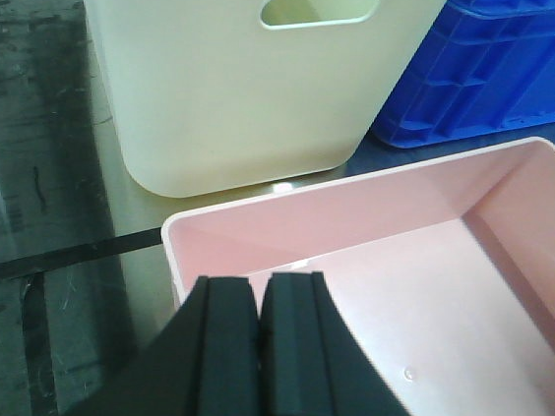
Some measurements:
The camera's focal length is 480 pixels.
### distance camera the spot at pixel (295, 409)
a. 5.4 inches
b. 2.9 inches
b. 2.9 inches

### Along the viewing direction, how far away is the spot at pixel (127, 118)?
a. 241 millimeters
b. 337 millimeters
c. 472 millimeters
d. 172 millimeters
b. 337 millimeters

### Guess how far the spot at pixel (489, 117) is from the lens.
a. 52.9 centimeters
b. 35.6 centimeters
a. 52.9 centimeters

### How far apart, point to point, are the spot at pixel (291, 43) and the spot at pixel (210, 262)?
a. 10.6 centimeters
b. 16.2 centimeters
b. 16.2 centimeters

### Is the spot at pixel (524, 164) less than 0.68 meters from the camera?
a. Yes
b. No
a. Yes

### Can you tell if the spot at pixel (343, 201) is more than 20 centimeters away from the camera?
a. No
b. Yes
b. Yes

